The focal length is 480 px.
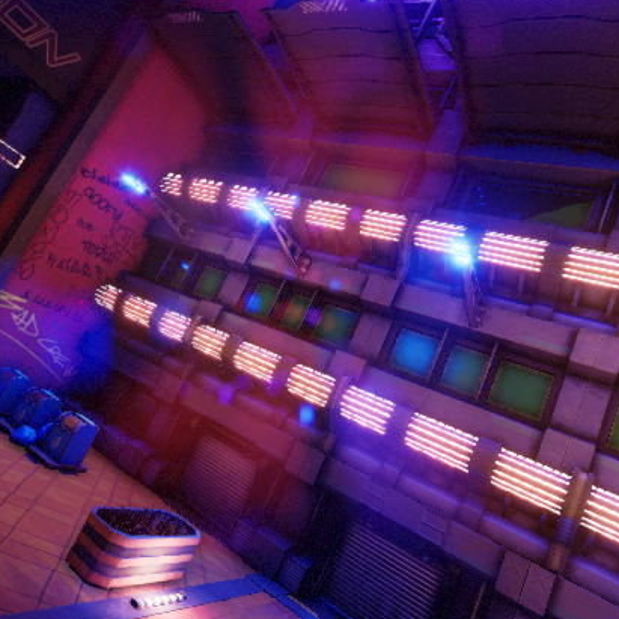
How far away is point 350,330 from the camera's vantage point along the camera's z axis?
44.2 feet

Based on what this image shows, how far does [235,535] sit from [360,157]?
11440 mm

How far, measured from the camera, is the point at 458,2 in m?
9.94

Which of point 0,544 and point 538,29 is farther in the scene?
point 538,29

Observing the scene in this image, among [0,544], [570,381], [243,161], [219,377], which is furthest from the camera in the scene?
[243,161]

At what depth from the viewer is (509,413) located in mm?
10912

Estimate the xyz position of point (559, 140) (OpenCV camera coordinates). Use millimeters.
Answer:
(6209, -4223, 11986)

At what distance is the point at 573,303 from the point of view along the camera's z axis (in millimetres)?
10865

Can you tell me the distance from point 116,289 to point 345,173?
867cm

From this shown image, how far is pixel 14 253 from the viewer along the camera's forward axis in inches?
545

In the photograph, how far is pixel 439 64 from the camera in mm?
14872

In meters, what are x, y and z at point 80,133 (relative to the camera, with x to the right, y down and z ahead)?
(-7.03, -5.42, 14.42)

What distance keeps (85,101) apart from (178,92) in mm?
3252

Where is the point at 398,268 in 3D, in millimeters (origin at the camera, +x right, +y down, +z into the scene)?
(2337, -1103, 12787)

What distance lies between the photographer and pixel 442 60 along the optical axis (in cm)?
1487

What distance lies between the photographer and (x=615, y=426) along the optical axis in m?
10.2

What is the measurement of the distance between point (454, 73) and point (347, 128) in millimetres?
3588

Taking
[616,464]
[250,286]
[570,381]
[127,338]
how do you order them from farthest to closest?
[127,338] → [250,286] → [570,381] → [616,464]

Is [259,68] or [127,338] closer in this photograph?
[259,68]

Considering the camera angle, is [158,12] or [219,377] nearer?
[219,377]

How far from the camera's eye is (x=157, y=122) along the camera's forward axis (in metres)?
16.7

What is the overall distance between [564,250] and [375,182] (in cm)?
627

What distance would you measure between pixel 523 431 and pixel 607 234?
520 centimetres
